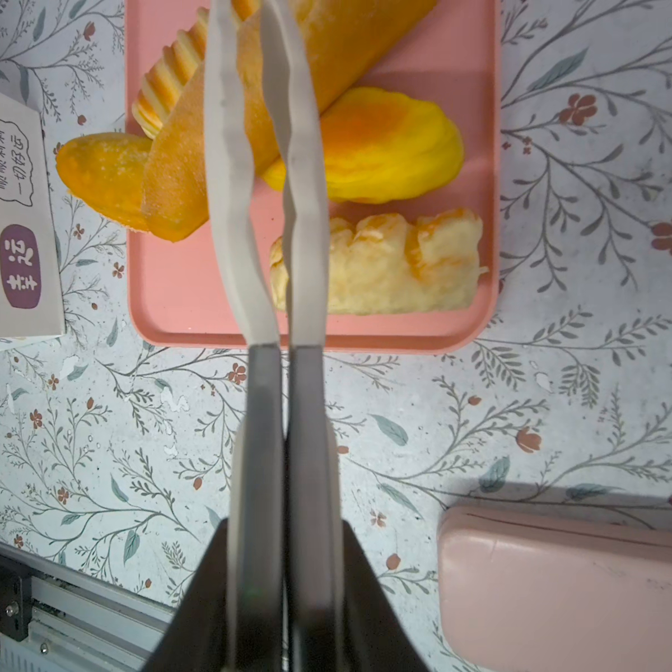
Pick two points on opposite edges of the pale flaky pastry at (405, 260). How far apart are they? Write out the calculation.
True size ~ 4.3 cm
Edge pixels: (402, 217), (409, 312)
Apparent size = sqrt((409 - 402)**2 + (312 - 217)**2) = 95 px
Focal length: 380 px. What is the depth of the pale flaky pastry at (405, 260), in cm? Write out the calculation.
Depth = focal length * true size / apparent size = 380 * 4.3 / 95 = 17.2 cm
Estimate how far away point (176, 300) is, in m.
0.303
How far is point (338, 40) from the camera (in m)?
0.176
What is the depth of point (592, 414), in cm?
19.5
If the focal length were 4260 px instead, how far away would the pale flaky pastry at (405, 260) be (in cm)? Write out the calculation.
Depth = focal length * true size / apparent size = 4260 * 4.3 / 95 = 192.8 cm
